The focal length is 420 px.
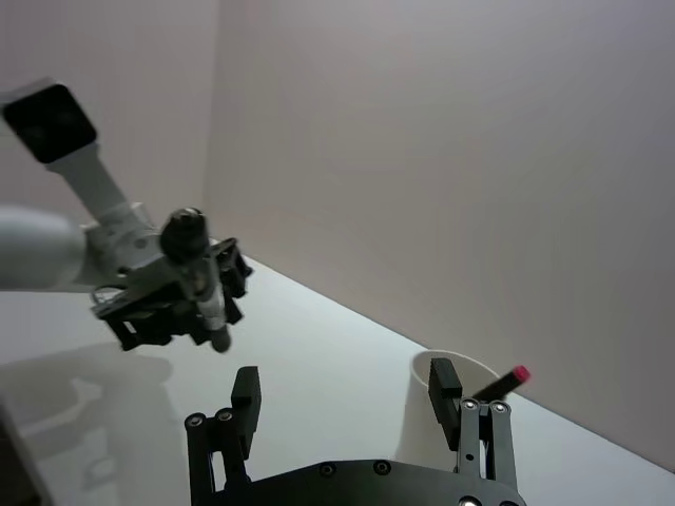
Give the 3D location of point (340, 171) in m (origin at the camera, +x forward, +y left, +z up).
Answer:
(0.725, -0.008, 0.144)

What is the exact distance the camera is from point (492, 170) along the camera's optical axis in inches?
22.05

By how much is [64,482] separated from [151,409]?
100 millimetres

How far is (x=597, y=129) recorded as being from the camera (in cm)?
47.5

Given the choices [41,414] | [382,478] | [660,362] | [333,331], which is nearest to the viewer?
[382,478]

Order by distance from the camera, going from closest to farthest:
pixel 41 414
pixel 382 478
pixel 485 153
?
1. pixel 382 478
2. pixel 41 414
3. pixel 485 153

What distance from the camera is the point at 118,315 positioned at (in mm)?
248

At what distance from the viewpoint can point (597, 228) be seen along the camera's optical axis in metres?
0.489

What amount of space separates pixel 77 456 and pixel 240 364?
0.656 feet

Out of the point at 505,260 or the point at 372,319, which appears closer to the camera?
the point at 505,260

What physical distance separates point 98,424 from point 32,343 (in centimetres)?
18.2

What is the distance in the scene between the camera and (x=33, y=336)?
1.694 ft

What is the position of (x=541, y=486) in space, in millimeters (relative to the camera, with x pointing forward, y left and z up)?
(414, -208, -235)

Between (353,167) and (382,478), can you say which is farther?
(353,167)

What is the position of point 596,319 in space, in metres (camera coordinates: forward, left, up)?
(0.502, -0.318, -0.081)

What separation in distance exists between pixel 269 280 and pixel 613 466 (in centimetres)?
58.2

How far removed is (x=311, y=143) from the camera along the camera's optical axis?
2.484 feet

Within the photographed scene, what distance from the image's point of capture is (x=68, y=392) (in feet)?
1.421

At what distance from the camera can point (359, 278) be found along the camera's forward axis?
73.2 cm

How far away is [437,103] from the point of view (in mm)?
596

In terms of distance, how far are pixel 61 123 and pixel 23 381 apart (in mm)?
326

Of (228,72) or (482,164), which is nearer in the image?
(482,164)

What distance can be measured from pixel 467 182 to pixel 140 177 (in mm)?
655
